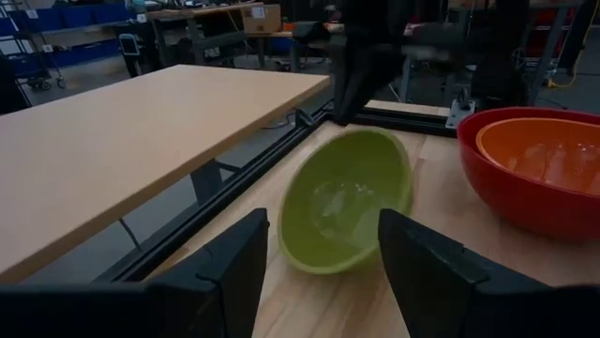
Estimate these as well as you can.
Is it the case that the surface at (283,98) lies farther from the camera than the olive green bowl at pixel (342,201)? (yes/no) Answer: yes
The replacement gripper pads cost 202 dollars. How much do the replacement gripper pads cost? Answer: 202 dollars
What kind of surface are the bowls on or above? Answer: They are on or above a light wood-coloured tabletop.
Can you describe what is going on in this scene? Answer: A tilted green bowl is between two black gripper fingers above a light wood-coloured tabletop. To the right, an orange bowl sits inside a larger red one. Behind them is a workshop-like room with other tables and shelves.
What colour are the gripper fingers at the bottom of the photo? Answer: The gripper fingers are black.
